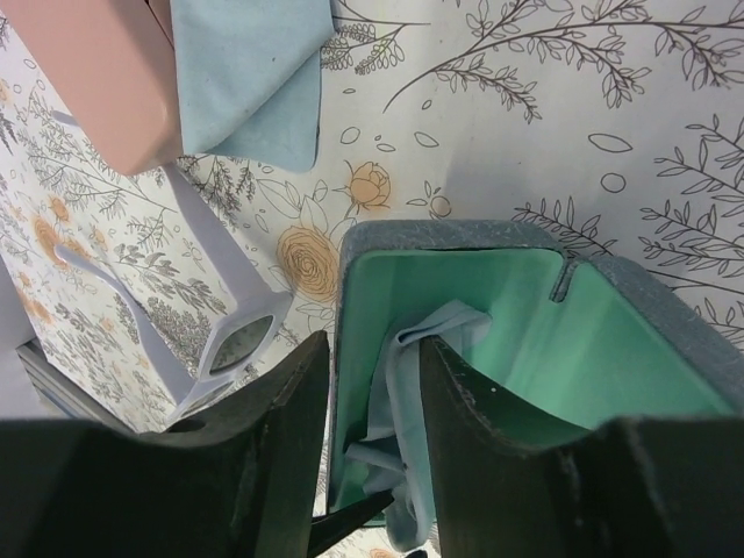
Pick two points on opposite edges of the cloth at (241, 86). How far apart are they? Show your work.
Real size ~ 5.3 cm
Edges: (178, 86), (320, 86)
Size in pixels = 320 - 178 = 142 px
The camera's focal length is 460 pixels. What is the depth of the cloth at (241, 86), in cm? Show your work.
Distance = focal length * real size / size in pixels = 460 * 5.3 / 142 = 17.2 cm
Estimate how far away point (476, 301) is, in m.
0.15
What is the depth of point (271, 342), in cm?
25.8
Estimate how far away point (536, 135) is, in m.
0.13
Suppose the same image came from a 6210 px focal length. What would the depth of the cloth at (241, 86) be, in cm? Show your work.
Distance = focal length * real size / size in pixels = 6210 * 5.3 / 142 = 231.8 cm
